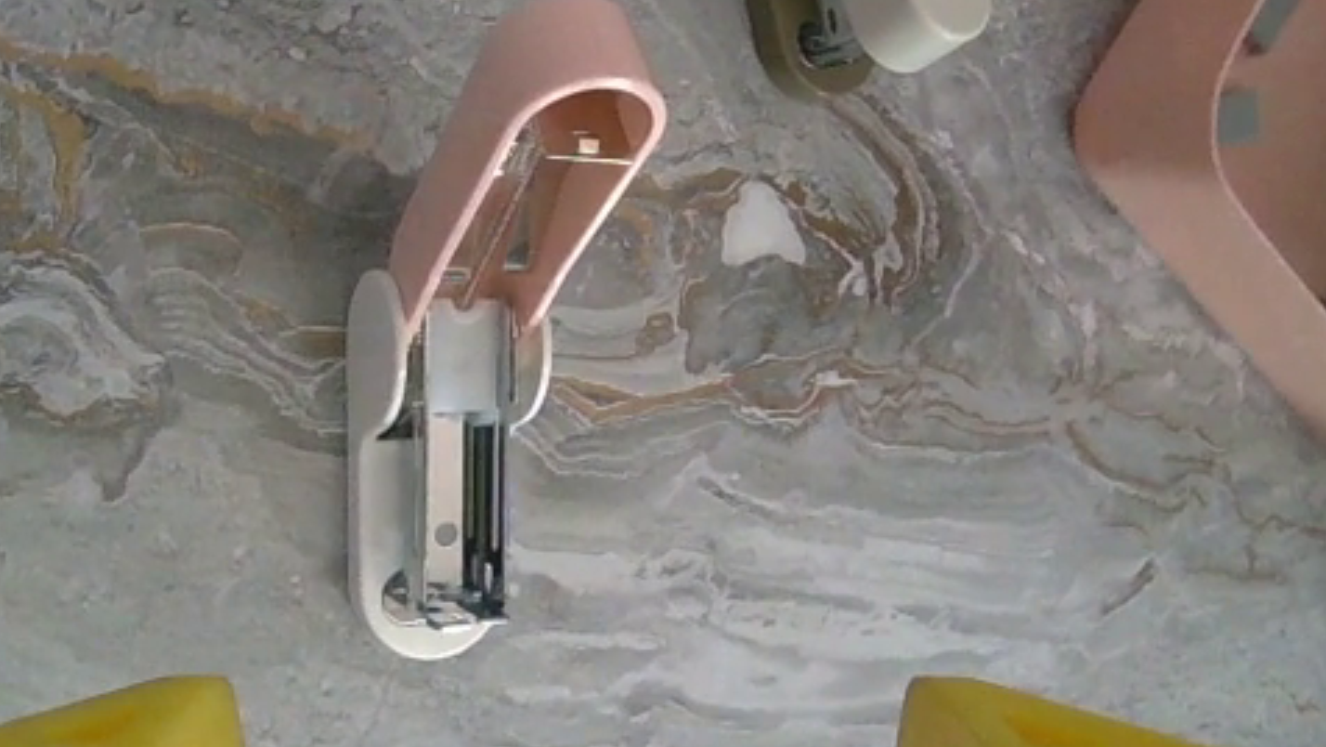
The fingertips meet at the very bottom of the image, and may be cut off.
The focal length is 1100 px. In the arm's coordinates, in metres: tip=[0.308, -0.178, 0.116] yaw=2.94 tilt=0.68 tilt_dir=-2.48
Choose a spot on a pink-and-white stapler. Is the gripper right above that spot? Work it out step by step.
Pink-and-white stapler: at (452, 466)
Spot straight below the gripper: (288, 564)
Error right in the picture ≈ 0.022 m
Error up in the picture ≈ 0.017 m
Picture right, in the arm's axes = (cos(yaw), sin(yaw)) = (cos(2.94), sin(2.94)) = (-0.980, 0.200)
Picture up, in the arm's axes = (-sin(yaw), cos(yaw)) = (-0.200, -0.980)
Move = error right · picture right + error up · picture up = 0.022 · (-0.980, 0.200) + 0.017 · (-0.200, -0.980) = (-0.025, -0.012) m
Target = tip + move = (0.308, -0.178) + (-0.025, -0.012) = (0.283, -0.190) m
Distance to move = √((-0.025)² + (-0.012)²) = 0.028 m
Lined up (within 0.02 m)? 0.028 ≥ 0.02, so no
